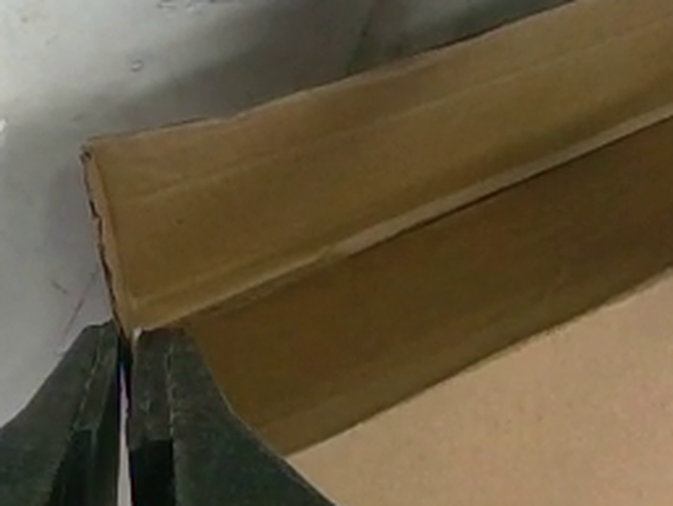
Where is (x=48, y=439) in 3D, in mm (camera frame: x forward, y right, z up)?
(96, -27, -18)

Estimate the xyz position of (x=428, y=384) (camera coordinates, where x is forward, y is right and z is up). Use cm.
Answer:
(15.2, 1.3, -1.9)

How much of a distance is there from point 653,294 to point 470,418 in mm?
34

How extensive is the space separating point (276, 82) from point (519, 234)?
1.93 inches

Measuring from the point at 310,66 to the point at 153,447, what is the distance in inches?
4.07

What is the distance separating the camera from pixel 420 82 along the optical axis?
0.165m

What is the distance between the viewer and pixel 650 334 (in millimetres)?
165

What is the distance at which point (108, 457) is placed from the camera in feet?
0.305

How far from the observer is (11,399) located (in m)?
0.178

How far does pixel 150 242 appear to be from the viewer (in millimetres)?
159

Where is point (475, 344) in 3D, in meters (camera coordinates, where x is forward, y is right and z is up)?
(0.157, 0.020, -0.013)

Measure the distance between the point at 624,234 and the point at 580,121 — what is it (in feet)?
0.086

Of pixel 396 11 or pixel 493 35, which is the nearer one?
pixel 493 35

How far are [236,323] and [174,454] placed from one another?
7.7 cm

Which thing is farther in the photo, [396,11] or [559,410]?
[396,11]

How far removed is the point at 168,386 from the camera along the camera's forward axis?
113mm

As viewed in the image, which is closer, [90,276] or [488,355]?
[488,355]

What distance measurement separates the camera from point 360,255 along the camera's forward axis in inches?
7.11

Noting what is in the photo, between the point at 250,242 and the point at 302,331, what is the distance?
0.66 inches

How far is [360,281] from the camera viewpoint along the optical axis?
175mm

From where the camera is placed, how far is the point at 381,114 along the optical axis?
165mm
